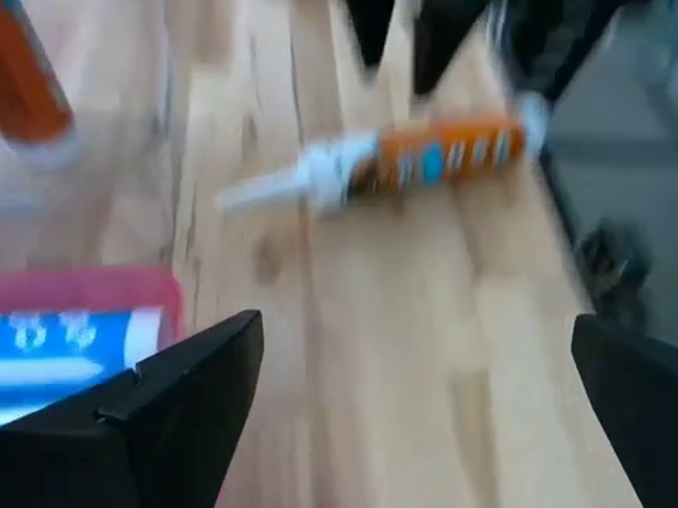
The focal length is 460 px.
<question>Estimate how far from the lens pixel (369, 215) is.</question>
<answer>roughly 37.5 centimeters</answer>
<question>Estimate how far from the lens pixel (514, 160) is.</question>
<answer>roughly 42.6 centimeters</answer>
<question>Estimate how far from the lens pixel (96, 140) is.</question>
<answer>roughly 38.1 centimeters</answer>
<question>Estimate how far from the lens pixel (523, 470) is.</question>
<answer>roughly 28.4 centimeters</answer>
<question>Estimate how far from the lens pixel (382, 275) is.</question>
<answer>roughly 34.7 centimeters</answer>
